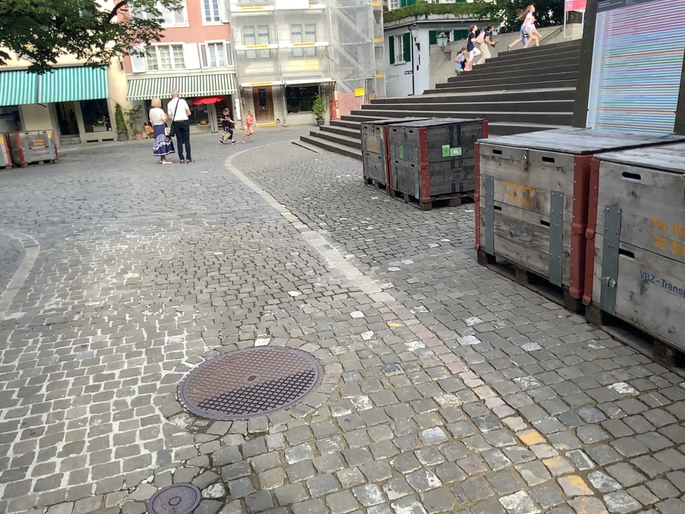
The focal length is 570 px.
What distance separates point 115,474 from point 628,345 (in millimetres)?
2501

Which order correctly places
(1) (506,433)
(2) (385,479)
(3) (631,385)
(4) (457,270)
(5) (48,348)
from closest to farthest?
(2) (385,479) → (1) (506,433) → (3) (631,385) → (5) (48,348) → (4) (457,270)

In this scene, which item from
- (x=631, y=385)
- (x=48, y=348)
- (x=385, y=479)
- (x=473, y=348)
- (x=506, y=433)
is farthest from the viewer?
(x=48, y=348)

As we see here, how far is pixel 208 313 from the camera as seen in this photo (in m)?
3.81

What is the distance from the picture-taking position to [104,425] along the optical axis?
8.43ft

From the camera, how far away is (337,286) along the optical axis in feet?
13.8

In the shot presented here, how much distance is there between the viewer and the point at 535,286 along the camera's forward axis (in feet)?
12.4

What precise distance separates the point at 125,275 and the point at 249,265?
1.00 m

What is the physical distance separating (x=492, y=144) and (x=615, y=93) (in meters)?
1.07

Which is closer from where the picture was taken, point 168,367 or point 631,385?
point 631,385

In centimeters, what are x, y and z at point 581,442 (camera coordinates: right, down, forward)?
(96, 72, 223)

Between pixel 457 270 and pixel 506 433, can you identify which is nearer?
pixel 506 433

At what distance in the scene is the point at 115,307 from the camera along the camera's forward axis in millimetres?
3967

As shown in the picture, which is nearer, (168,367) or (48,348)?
(168,367)

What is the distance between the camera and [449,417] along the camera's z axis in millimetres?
2445

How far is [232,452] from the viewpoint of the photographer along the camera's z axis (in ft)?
7.62

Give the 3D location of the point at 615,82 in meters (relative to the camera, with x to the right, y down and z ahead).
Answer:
(2.06, -1.28, 4.19)

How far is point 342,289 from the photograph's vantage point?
414cm

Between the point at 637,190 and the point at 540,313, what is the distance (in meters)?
0.96

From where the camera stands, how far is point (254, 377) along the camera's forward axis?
2.92 metres

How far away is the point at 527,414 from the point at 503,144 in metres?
2.07

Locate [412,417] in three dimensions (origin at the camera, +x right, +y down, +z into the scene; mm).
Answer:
(328, 696, 2467)

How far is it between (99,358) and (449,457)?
2.06 m
